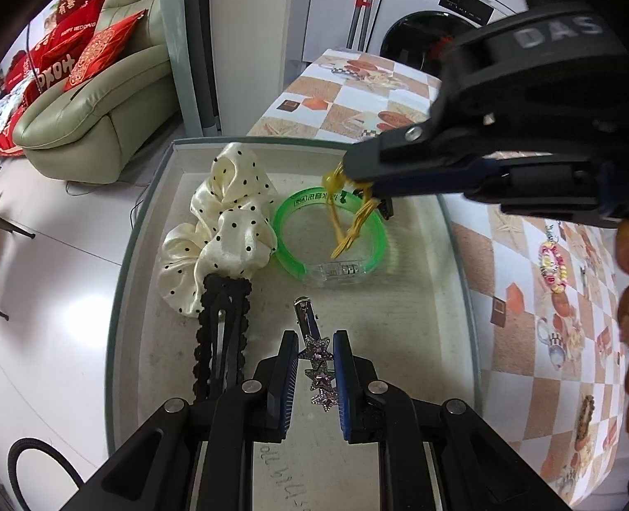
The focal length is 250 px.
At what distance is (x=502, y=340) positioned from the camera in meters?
0.164

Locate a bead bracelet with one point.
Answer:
(553, 267)

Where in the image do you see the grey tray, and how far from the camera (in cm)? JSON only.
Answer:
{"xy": [123, 271], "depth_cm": 11.6}

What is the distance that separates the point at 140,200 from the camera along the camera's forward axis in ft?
2.675

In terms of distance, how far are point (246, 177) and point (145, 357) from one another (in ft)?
0.411

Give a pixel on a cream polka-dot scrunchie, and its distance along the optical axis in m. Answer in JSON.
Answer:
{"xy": [219, 239], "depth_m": 0.124}

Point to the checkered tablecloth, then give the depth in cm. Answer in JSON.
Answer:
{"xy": [516, 346], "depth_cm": 16.3}

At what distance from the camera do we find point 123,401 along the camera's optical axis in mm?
95

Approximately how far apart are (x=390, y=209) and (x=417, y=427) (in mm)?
158

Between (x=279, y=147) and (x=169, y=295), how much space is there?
130 millimetres

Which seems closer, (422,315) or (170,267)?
(170,267)

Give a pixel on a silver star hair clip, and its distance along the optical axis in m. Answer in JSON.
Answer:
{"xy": [318, 362], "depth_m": 0.119}

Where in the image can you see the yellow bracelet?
[351, 226]

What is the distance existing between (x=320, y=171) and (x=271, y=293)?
0.108 m

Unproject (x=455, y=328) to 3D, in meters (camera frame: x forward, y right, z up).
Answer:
(0.144, 0.093, -0.047)

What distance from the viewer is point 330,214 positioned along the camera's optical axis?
7.17 inches

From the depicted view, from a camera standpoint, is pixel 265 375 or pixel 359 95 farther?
pixel 359 95

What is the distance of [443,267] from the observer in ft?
0.544

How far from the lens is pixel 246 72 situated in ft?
2.313

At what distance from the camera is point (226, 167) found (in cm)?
12.7

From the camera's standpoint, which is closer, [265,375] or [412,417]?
[412,417]

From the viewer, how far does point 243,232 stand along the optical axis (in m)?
0.127

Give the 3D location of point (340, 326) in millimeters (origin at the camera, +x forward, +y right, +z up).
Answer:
(150, 16, -43)
